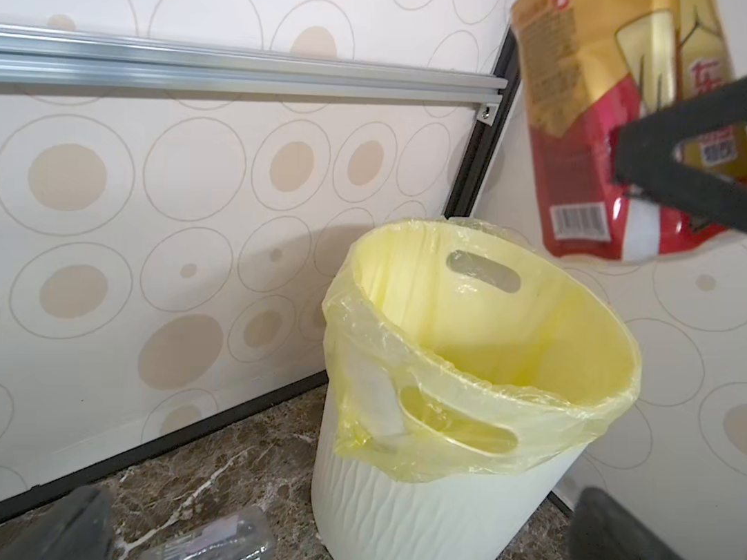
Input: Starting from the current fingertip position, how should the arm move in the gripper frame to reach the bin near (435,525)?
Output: That's 8.4 centimeters right, 28.3 centimeters down and 19.2 centimeters forward.
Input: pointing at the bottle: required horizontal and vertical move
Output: 8.6 centimeters right and 7.5 centimeters up, then it's aligned.
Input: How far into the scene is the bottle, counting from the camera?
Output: Depth: 14.1 centimeters.
